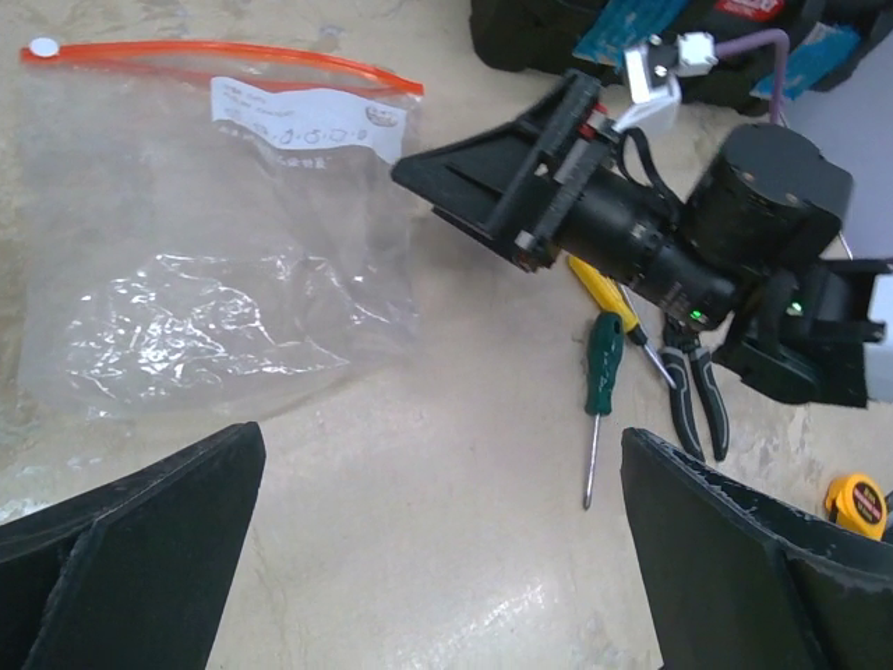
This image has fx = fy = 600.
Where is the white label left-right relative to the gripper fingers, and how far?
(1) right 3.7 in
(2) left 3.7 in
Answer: 2
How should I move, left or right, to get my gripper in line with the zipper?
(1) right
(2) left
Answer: 2
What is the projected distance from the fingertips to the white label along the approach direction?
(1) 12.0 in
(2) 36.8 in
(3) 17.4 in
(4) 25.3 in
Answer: 1
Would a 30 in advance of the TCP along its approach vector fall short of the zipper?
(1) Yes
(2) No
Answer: 2
